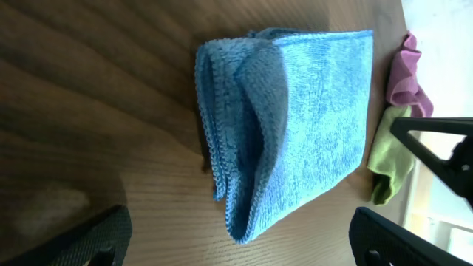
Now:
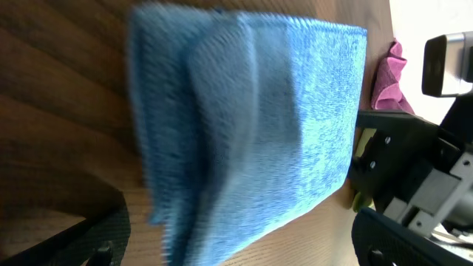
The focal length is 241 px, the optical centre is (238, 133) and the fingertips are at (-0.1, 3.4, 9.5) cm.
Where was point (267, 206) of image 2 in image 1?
[300, 183]
